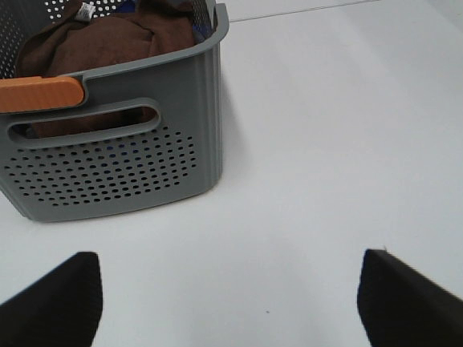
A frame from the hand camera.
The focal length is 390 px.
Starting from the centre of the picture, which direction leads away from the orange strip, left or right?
Right
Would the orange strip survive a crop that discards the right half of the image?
Yes
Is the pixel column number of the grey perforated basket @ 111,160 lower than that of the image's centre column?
Yes
